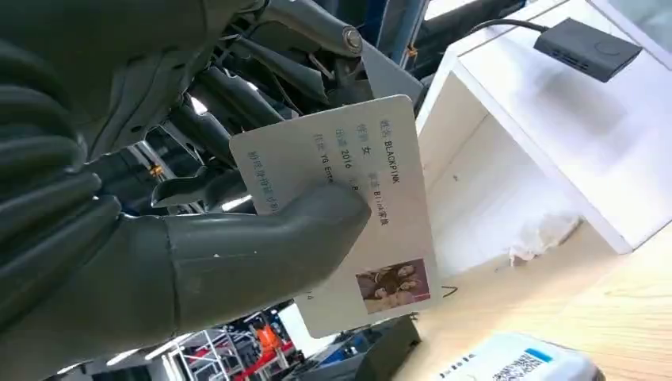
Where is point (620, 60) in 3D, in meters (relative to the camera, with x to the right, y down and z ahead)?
(0.224, -0.109, 0.273)

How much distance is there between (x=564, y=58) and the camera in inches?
11.32

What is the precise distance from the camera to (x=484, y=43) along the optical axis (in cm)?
34.0

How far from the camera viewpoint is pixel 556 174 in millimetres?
298

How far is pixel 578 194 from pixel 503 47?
0.160 meters

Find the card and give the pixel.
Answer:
(395, 230)

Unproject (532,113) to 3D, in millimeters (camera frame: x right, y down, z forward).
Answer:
(174, -76, 313)

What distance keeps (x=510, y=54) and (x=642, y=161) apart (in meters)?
0.152

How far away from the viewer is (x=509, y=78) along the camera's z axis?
0.326 m

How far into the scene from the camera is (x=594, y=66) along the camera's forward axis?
275mm

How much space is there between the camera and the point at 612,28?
1.165 ft

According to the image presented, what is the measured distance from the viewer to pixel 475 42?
1.115ft

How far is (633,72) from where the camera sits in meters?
0.332
